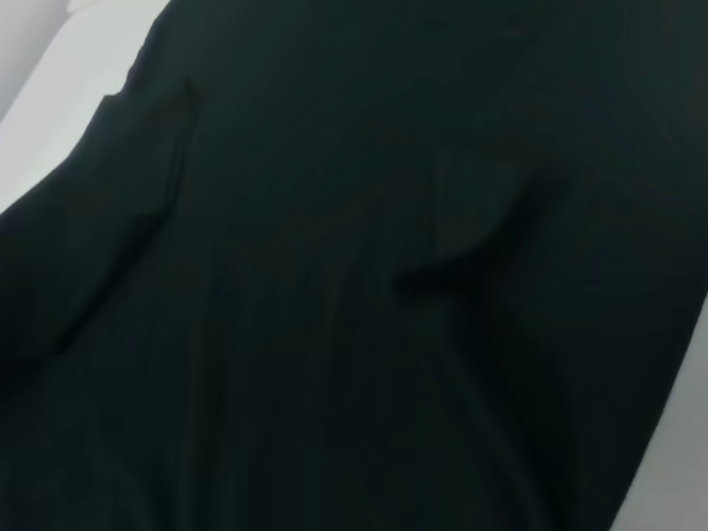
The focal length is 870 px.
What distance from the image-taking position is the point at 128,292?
0.470 meters

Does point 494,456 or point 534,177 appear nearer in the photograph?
point 494,456

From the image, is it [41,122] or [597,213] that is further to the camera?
[41,122]

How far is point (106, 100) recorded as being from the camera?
61.6 cm

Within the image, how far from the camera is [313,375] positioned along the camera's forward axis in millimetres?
332

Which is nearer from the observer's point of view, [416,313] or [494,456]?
[494,456]

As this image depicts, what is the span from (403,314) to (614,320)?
80 mm

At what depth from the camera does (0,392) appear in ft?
1.566

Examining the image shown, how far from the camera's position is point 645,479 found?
0.239 meters

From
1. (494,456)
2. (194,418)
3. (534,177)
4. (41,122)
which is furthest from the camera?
(41,122)

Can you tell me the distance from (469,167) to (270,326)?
4.20 inches

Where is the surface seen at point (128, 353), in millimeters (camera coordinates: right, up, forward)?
(-113, -44, 438)

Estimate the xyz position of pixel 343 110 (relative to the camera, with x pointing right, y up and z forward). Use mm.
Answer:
(-5, 74, 419)

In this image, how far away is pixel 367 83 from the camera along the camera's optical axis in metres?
0.418

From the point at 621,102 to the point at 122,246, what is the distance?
290 mm

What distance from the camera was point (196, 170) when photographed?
1.603 feet

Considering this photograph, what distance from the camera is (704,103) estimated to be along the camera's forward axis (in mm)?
279

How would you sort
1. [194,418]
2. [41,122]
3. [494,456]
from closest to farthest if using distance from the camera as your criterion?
[494,456], [194,418], [41,122]

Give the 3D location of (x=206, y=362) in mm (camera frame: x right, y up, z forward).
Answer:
(-64, -42, 380)

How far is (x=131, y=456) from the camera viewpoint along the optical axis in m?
0.390

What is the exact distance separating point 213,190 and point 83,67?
0.363 m

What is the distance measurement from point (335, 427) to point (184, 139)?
25.7 centimetres

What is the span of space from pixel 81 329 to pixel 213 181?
0.110 m
